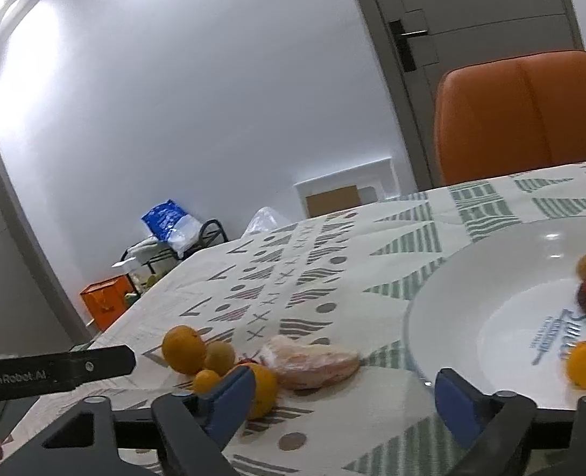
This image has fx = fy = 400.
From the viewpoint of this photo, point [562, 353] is 18.2 cm away.
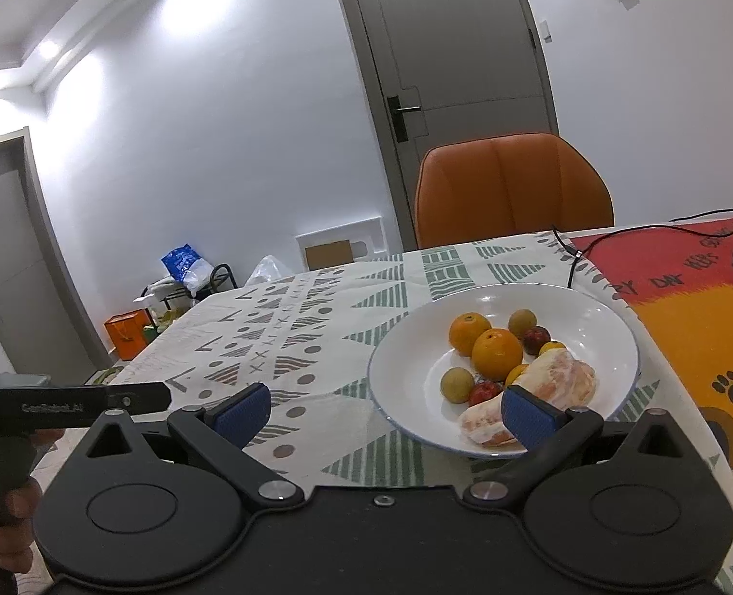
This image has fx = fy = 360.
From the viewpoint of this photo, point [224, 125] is 163.0 cm away.
